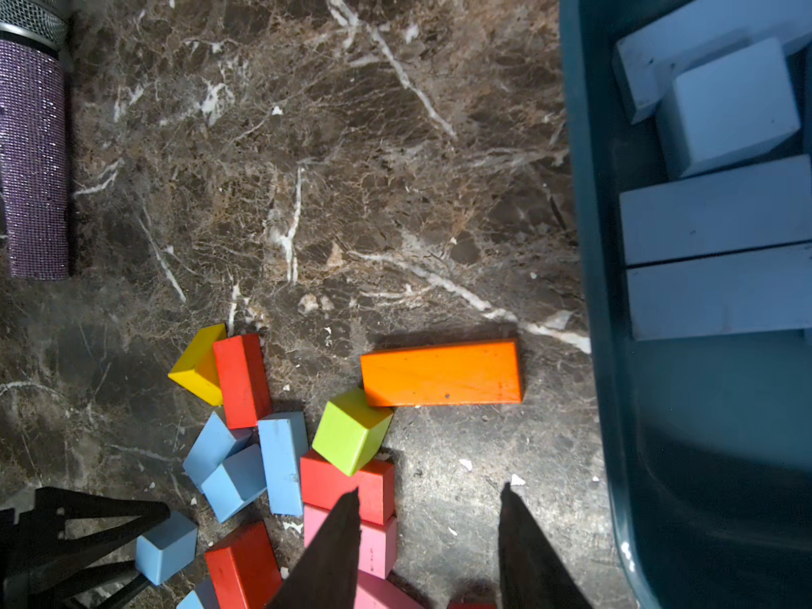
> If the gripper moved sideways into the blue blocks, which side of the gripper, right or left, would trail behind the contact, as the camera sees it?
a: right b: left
b
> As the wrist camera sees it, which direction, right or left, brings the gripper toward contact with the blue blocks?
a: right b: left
a
